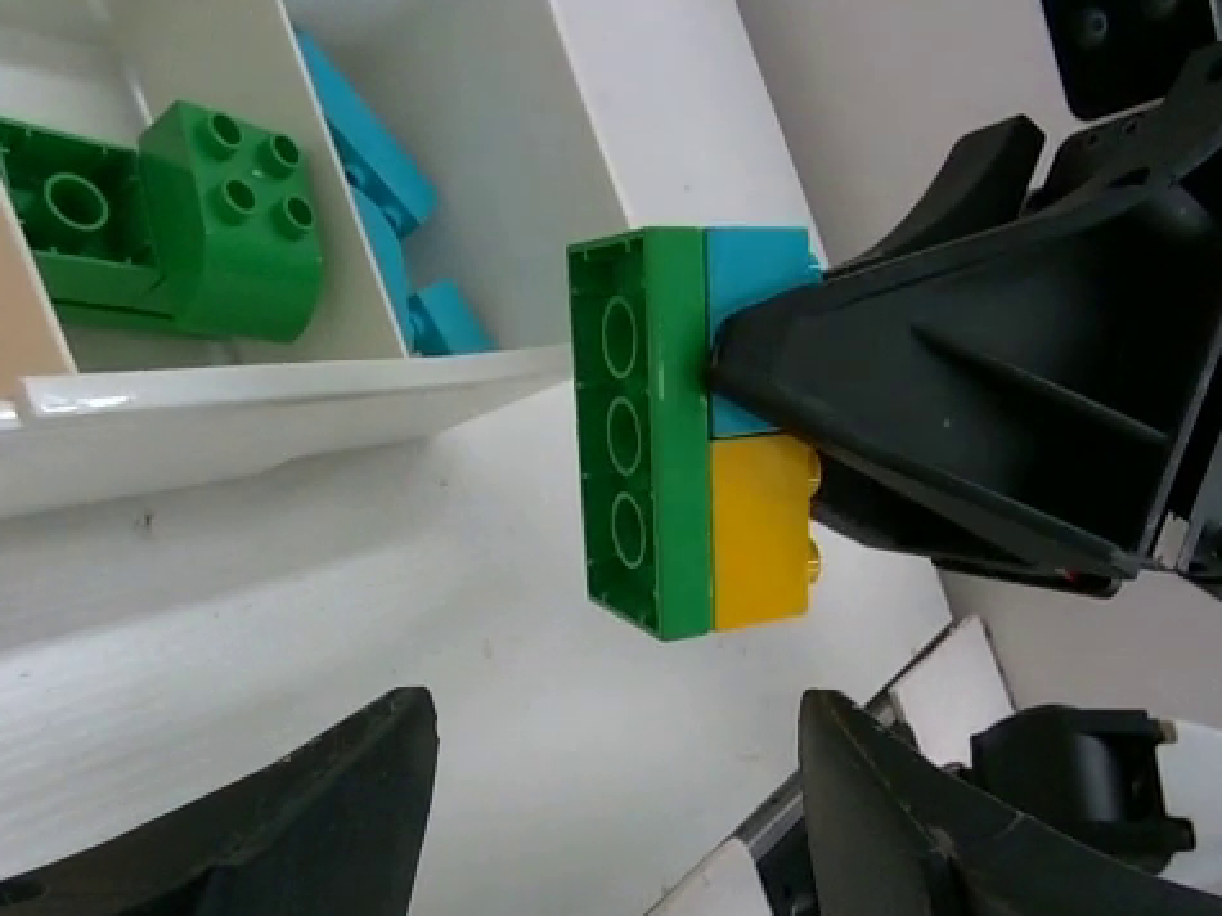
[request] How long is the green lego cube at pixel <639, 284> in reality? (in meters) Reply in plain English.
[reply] Measured along its longest side, the green lego cube at pixel <639, 284> is about 0.063 meters.
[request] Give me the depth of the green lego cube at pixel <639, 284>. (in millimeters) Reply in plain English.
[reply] Seen from the camera, the green lego cube at pixel <639, 284> lies at a depth of 154 millimeters.
